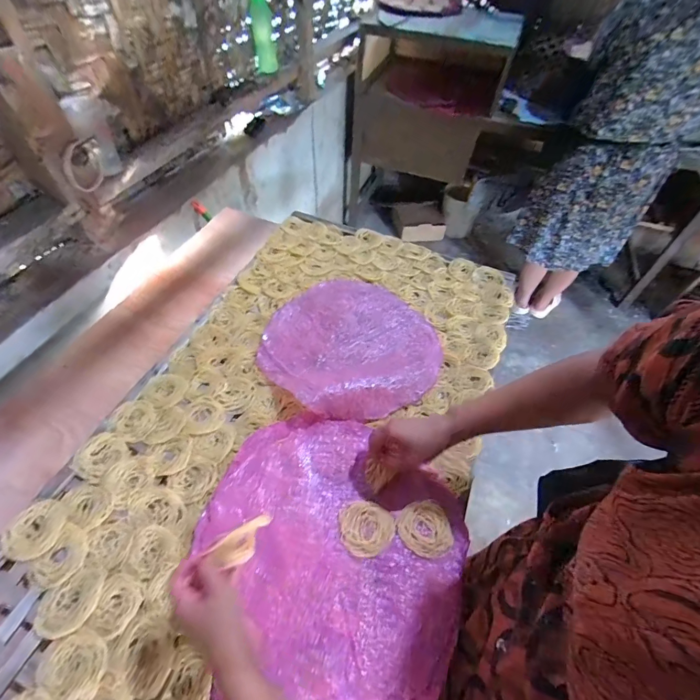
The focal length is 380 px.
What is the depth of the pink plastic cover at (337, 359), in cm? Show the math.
Opposite edges: (256, 353), (443, 353)
Physical span ≈ 36.8 cm
Span in pixels = 443 - 256 = 187 px
Distance from the camera = focal length × physical span / span in pixels = 380 × 36.8 / 187 = 74.8 cm
